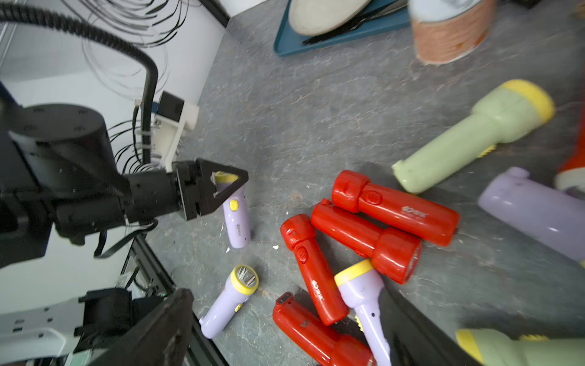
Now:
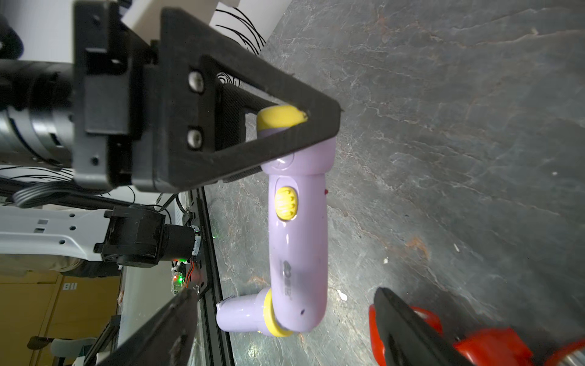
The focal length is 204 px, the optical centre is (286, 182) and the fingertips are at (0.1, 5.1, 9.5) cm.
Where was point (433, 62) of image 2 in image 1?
[274, 117]
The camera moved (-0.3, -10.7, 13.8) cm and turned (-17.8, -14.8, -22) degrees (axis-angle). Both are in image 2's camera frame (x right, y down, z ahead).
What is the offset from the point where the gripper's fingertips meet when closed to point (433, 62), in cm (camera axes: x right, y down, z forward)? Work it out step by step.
Match in image 1: (274, 117)
Lens distortion: small, but non-square pixels can throw off triangulation
Depth ~ 20.2 cm
Right of the camera ~ 14.6 cm
Down from the camera ~ -11.0 cm
Offset = (right, down, depth) - fingertips = (14.6, -11.0, 20.2) - (0.1, 5.1, 9.5) = (14.5, -16.1, 10.7) cm
Between the fingers? no
